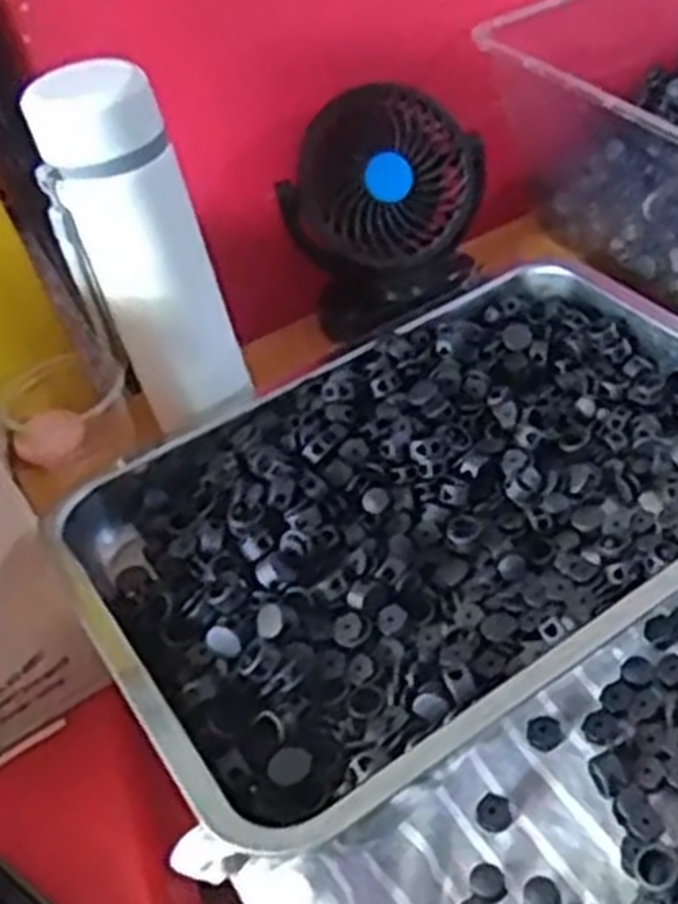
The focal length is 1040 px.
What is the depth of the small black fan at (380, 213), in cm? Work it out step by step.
Opposite edges: (360, 85), (360, 341)
True span ≈ 15.7 cm
Apparent span = 341 - 85 = 256 px
Distance = focal length · true span / apparent span = 1040 · 15.7 / 256 = 63.8 cm
